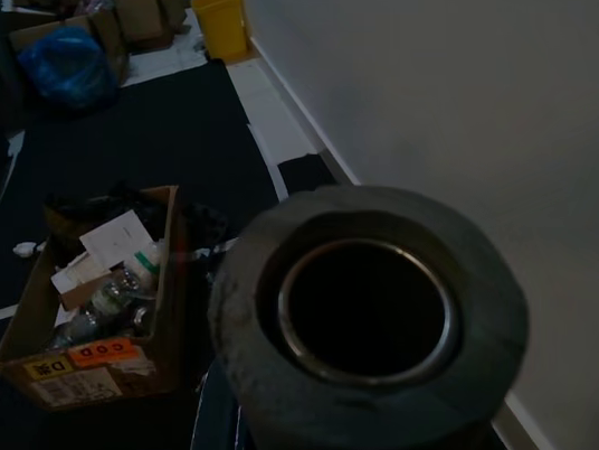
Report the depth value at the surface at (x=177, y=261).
The surface at (x=177, y=261) lies at roughly 102.1 cm from the camera.

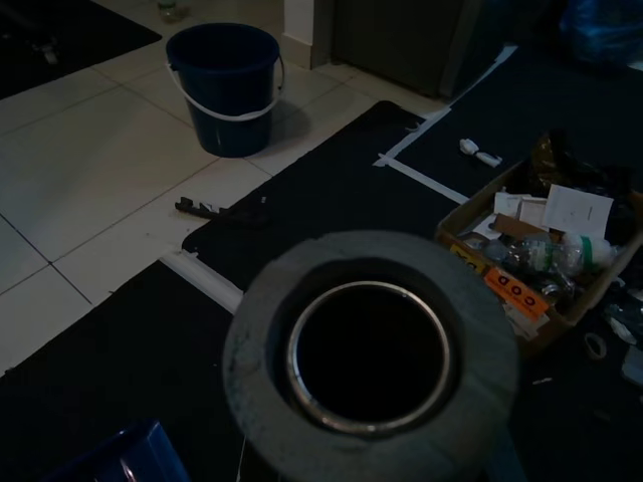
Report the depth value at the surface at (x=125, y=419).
The surface at (x=125, y=419) lies at roughly 74.1 cm from the camera.

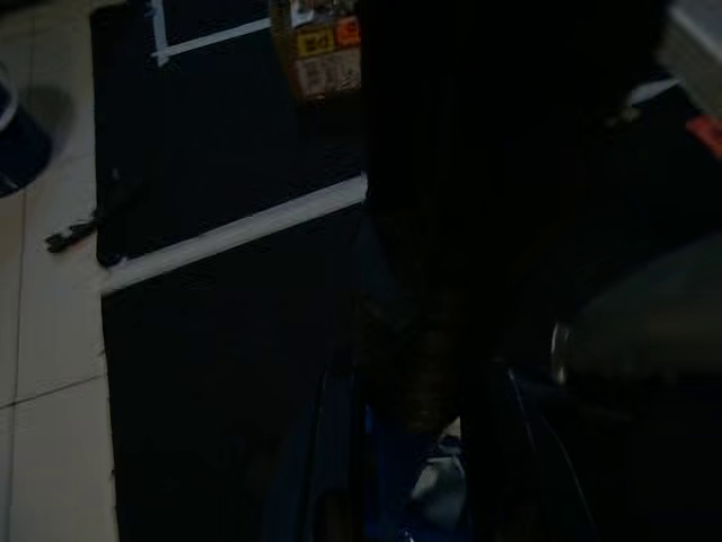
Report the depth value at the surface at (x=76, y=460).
The surface at (x=76, y=460) lies at roughly 75.7 cm from the camera.

